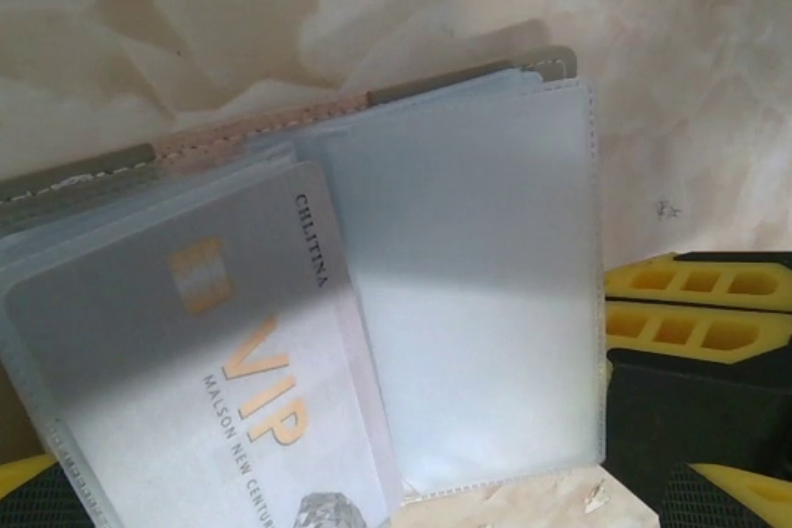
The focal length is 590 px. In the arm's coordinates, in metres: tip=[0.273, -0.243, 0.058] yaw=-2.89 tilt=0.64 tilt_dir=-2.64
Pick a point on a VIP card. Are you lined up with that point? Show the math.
VIP card: at (238, 405)
Going straight down, the gripper lands at: (311, 427)
Offset right in the image ≈ -0.015 m
Offset up in the image ≈ 0.011 m
Image right, in the arm's axes = (cos(yaw), sin(yaw)) = (cos(-2.89), sin(-2.89)) = (-0.969, -0.249)
Image up, in the arm's axes = (-sin(yaw), cos(yaw)) = (0.249, -0.969)
Move = offset right × image right + offset up × image up = -0.015 × (-0.969, -0.249) + 0.011 × (0.249, -0.969) = (0.017, -0.007) m
New position = tip + move = (0.273, -0.243) + (0.017, -0.007) = (0.290, -0.250) m
Length of the move = √(0.017² + (-0.007)²) = 0.018 m
Lined up (within 0.02 m)? 0.018 < 0.02, so yes
